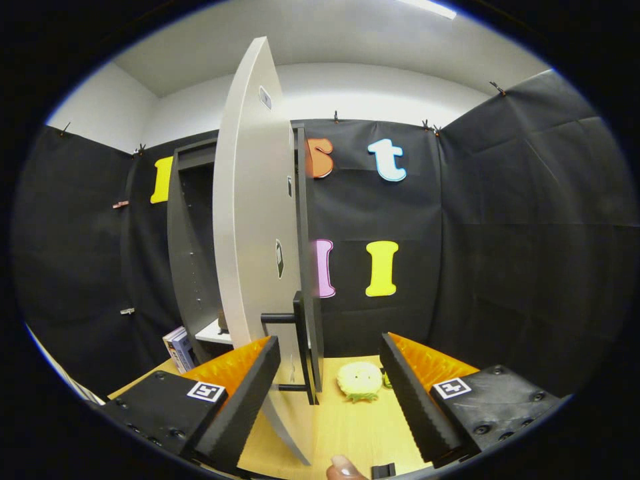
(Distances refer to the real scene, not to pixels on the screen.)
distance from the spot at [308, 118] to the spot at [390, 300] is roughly 1147 mm
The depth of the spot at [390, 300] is 1008 mm.
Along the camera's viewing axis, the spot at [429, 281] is 1012 mm out.
